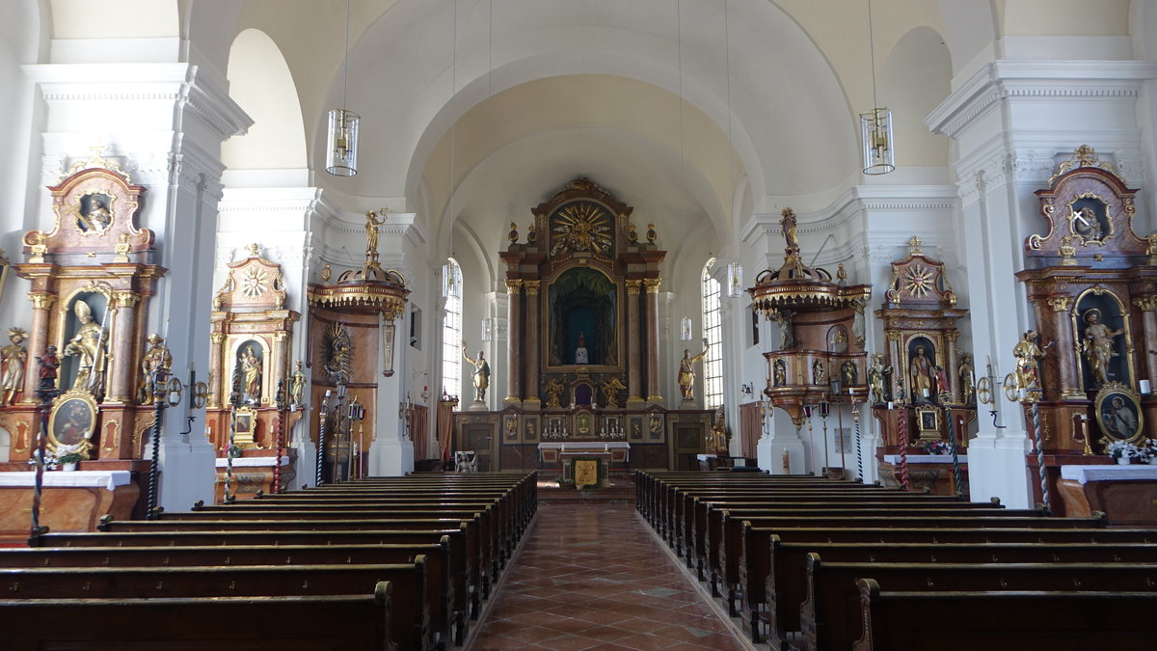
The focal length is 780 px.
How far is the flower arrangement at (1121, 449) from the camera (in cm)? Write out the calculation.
Opposite edges: (1107, 452), (1138, 448)
Real span ≈ 28.8 cm
Span in the image = √((1138 - 1107)² + (452 - 448)²) = 31 px
Distance = focal length × real span / span in the image = 780 × 28.8 / 31 = 724.6 cm
